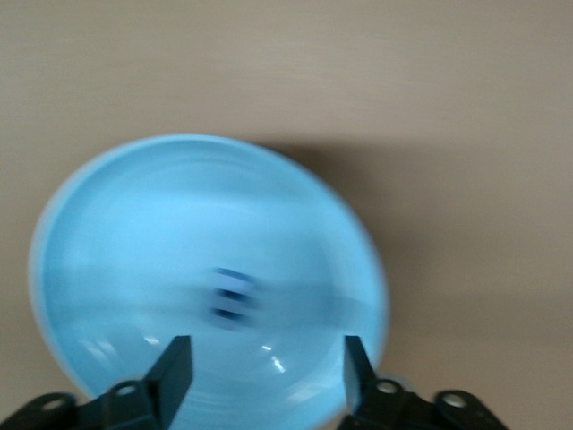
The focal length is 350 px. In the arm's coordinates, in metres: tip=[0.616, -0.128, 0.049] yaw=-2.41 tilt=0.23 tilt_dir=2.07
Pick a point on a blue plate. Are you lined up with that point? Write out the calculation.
Blue plate: at (135, 225)
Going straight down, the gripper lands at: (276, 298)
Error right in the image ≈ -0.078 m
Error up in the image ≈ 0.047 m
Image right, in the arm's axes = (cos(yaw), sin(yaw)) = (cos(-2.41), sin(-2.41)) = (-0.744, -0.668)
Image up, in the arm's axes = (-sin(yaw), cos(yaw)) = (0.668, -0.744)
Move = error right * image right + error up * image up = -0.078 * (-0.744, -0.668) + 0.047 * (0.668, -0.744) = (0.089, 0.017) m
Goal = tip + move = (0.616, -0.128) + (0.089, 0.017) = (0.705, -0.111) m
Distance to move = sqrt(0.089^2 + 0.017^2) = 0.091 m
Lined up (within 0.02 m)? 0.091 >= 0.02, so no
